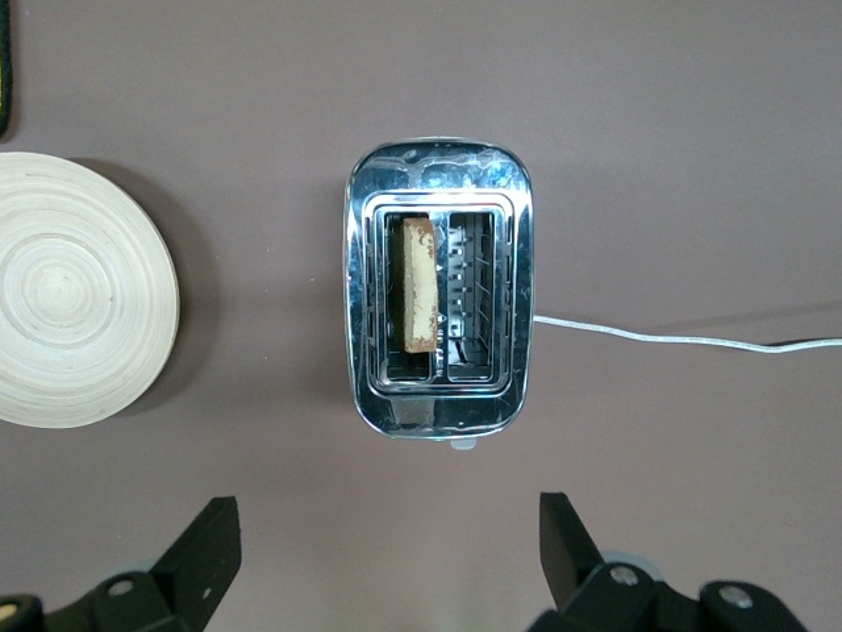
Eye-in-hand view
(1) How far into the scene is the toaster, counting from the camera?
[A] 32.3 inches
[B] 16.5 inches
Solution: [B] 16.5 inches
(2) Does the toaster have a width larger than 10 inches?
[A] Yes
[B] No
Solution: [B] No
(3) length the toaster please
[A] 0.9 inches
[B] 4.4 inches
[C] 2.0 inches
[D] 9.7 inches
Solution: [D] 9.7 inches
